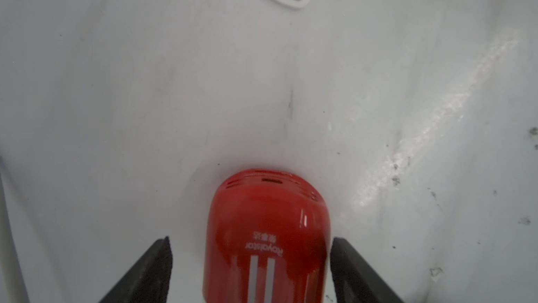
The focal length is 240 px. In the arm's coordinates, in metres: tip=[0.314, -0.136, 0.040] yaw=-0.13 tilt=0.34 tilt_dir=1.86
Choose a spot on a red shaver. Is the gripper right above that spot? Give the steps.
Red shaver: at (268, 228)
Where the gripper would land: (252, 253)
Offset right in the image ~ 0.006 m
Offset up in the image ~ 0.013 m
Image right, in the arm's axes = (cos(yaw), sin(yaw)) = (cos(-0.13), sin(-0.13)) = (0.992, -0.130)
Image up, in the arm's axes = (-sin(yaw), cos(yaw)) = (0.130, 0.992)
Move = offset right * image right + offset up * image up = 0.006 * (0.992, -0.130) + 0.013 * (0.130, 0.992) = (0.008, 0.012) m
Target = tip + move = (0.314, -0.136) + (0.008, 0.012) = (0.322, -0.124) m
Length of the move = sqrt(0.008**2 + 0.012**2) = 0.014 m
Lined up (within 0.02 m)? 0.014 < 0.02, so yes
